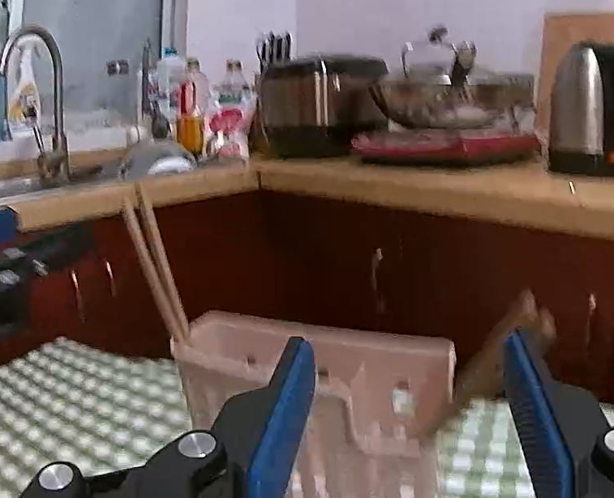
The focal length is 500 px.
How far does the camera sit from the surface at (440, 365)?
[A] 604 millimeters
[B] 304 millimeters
[B]

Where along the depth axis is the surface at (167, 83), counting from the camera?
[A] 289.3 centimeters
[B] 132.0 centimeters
[B]

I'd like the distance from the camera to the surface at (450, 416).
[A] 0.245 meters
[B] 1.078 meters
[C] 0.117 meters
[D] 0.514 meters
[A]

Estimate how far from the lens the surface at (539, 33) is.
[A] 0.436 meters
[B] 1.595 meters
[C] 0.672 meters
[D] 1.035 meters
[D]

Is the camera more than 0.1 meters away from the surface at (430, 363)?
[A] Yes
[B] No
[A]

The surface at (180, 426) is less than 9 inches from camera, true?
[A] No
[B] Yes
[A]

